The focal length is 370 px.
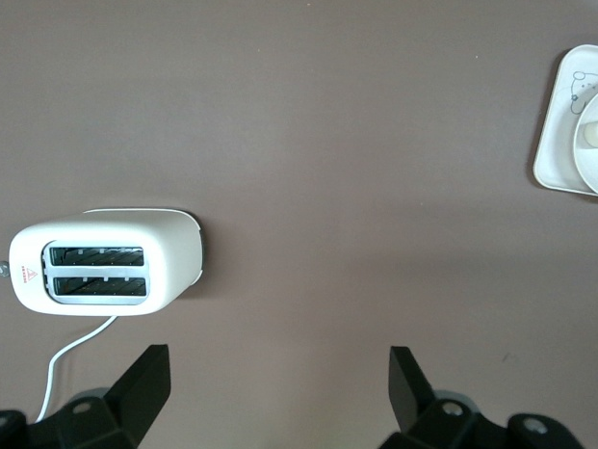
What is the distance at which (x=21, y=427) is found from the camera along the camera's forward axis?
4.08 inches

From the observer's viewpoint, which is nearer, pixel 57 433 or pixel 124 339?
pixel 57 433

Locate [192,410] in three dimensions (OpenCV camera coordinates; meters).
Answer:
(-0.201, 0.351, 0.698)

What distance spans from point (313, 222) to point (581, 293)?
474mm

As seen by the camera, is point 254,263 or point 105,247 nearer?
point 105,247

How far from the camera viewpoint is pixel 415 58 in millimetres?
587

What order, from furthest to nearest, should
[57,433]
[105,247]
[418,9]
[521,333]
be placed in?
[521,333] > [418,9] > [105,247] > [57,433]

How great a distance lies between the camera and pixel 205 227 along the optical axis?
0.644 metres

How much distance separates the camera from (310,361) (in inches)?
26.44

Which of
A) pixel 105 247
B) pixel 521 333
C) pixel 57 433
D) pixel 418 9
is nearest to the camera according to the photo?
pixel 57 433

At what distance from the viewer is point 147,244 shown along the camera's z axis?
485 mm

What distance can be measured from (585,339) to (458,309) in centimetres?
22.6

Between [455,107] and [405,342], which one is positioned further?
[405,342]

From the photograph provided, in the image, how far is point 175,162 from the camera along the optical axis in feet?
2.065

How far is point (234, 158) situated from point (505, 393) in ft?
2.082

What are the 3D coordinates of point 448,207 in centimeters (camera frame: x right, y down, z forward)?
(24.9, -2.8, 61.9)

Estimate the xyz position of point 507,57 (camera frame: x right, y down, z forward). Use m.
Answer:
(0.327, -0.262, 0.580)

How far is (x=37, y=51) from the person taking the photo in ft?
2.012

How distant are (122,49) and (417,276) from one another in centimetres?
61.7

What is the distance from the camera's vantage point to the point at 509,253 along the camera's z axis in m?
0.624

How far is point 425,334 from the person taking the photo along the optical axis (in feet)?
2.143

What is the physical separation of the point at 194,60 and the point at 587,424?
933 mm

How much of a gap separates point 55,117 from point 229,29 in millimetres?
328
